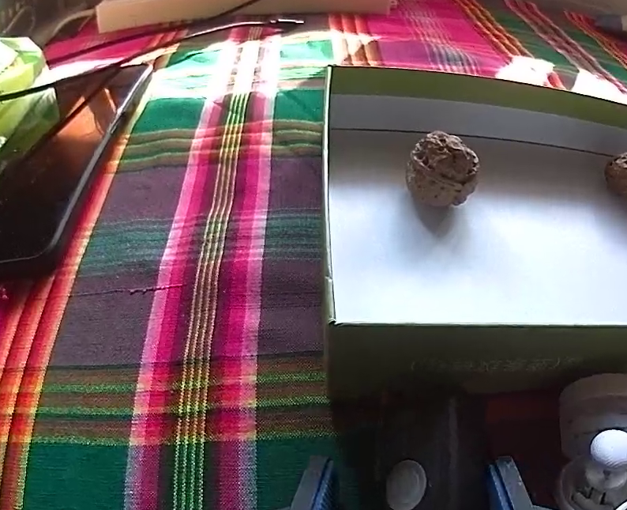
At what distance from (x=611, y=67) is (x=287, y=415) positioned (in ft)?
1.343

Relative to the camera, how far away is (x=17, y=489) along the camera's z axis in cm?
11.8

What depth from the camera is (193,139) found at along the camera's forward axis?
234mm

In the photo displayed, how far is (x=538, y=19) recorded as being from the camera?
0.428 m

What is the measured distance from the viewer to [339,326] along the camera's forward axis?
111mm

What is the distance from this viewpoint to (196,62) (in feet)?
0.999

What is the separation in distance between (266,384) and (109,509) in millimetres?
61

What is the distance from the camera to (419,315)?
15.7cm

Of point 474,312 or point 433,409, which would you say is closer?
point 433,409

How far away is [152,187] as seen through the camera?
21.0cm

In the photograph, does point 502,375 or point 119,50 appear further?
point 119,50

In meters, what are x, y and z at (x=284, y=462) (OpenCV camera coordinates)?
(-0.009, 0.056, 0.125)

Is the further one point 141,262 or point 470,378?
point 141,262

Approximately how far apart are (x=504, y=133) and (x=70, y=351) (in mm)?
217

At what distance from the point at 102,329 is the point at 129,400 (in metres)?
0.031

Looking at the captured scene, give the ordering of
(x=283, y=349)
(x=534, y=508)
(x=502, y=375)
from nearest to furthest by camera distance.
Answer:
(x=534, y=508) → (x=502, y=375) → (x=283, y=349)

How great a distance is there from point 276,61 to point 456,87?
130 millimetres

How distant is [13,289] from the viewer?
0.172m

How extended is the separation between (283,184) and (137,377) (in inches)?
4.00

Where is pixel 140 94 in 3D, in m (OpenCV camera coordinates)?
(-0.104, -0.096, 0.265)

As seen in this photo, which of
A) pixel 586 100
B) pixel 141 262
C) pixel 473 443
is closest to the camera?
pixel 473 443

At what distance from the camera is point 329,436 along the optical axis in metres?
0.130

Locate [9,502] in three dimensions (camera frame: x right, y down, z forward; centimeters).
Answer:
(-9.9, 6.8, 11.5)
